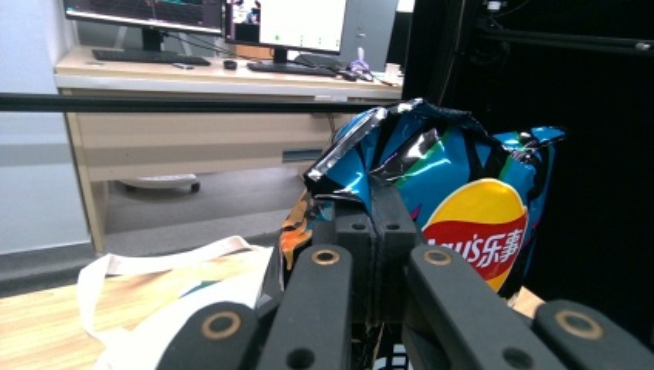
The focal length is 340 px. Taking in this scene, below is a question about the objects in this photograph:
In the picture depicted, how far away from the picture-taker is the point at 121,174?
4.299ft

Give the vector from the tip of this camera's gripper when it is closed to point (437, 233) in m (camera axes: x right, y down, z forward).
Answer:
(0.033, 0.011, 0.017)

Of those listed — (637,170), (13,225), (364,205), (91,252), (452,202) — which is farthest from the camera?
(91,252)

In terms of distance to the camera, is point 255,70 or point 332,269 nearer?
point 332,269

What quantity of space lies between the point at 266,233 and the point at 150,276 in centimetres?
118.0

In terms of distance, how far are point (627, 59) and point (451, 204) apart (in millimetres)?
1335

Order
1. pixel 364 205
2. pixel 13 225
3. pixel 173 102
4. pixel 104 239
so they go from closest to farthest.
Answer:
pixel 364 205 < pixel 173 102 < pixel 13 225 < pixel 104 239

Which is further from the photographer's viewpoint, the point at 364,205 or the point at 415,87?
the point at 415,87

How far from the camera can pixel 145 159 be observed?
1.328 meters

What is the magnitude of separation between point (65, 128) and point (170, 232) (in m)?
0.624

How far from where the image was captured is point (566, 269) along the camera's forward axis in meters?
1.273

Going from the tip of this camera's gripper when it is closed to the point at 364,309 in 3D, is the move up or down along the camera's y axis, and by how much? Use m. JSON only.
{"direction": "down", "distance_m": 0.024}

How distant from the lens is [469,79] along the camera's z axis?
1479mm

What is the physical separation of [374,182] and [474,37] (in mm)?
1564

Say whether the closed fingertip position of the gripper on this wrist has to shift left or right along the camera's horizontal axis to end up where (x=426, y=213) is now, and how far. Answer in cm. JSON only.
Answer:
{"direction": "right", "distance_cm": 2.8}

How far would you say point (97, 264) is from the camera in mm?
371

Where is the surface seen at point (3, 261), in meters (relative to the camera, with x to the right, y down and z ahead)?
(-1.171, 0.275, 1.205)

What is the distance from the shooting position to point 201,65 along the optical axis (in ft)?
4.803

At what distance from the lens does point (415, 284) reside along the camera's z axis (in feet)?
0.228

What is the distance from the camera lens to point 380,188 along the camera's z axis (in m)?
0.108

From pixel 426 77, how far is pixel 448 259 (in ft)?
4.961

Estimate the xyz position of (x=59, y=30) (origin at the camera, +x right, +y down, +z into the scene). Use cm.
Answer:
(-97.8, -56.7, 121.2)

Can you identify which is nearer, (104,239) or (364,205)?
(364,205)

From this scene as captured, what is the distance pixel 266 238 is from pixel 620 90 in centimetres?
147.6

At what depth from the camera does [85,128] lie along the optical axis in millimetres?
1187

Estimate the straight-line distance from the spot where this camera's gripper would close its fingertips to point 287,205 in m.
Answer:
1.842

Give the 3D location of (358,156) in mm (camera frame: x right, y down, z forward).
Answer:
(10, -10, 112)
